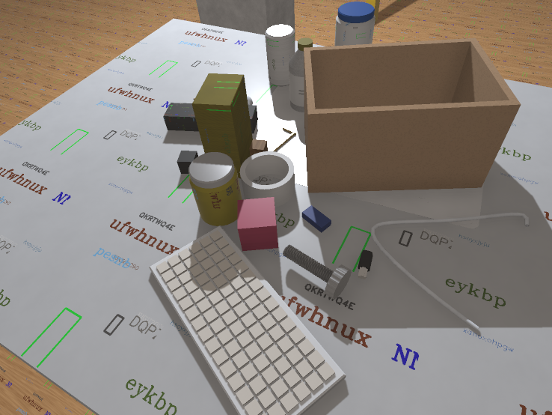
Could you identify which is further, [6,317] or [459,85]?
[459,85]

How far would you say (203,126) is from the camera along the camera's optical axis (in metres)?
0.653

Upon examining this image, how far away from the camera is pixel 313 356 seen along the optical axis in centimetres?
49.4

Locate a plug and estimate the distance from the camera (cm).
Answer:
(364, 264), 58.4 cm

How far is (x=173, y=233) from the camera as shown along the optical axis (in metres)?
0.659

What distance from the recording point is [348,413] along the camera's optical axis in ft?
1.528

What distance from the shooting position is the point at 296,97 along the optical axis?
0.835 metres

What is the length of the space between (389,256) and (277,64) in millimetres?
522

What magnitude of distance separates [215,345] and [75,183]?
1.496ft

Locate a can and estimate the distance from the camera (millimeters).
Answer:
(279, 52), 863 millimeters

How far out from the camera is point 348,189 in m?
0.691

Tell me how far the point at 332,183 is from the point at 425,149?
160 millimetres

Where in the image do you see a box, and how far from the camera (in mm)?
(224,117), 630 mm

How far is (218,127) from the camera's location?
0.649 meters

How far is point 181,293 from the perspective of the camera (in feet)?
1.852

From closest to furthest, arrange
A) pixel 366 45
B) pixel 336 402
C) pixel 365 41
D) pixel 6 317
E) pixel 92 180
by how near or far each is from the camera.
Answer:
pixel 336 402 < pixel 6 317 < pixel 366 45 < pixel 92 180 < pixel 365 41

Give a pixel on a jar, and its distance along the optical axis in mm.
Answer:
(215, 188), 594 mm

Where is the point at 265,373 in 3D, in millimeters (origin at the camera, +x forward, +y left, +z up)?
(485, 13, -205)

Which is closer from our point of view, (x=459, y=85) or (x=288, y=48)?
(x=459, y=85)

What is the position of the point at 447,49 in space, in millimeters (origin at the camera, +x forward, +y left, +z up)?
(690, -303, 278)

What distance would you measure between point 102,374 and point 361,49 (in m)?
0.653
